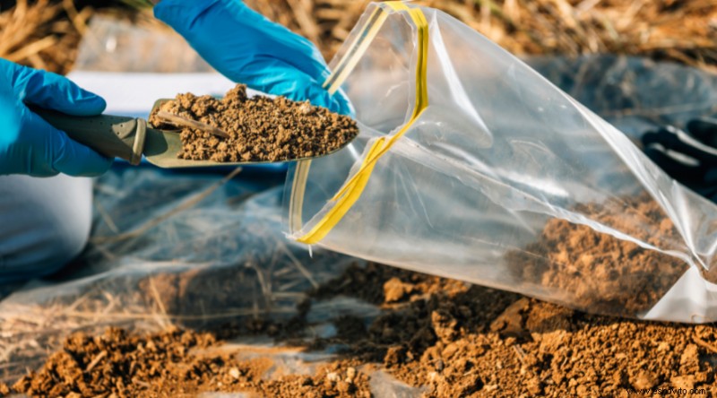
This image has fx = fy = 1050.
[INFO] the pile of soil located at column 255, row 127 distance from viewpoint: 0.854m.
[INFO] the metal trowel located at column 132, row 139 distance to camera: 0.856m.
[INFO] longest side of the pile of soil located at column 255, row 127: 0.169m.
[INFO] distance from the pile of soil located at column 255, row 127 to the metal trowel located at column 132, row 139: 0.101m.
